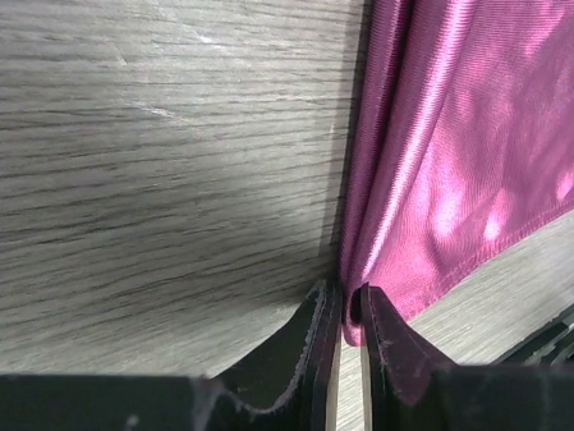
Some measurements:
Query: Distance between end-effector fingertips and the cloth at pixel (533,47)? Round it. Write numbers in words.
Result: Ten centimetres
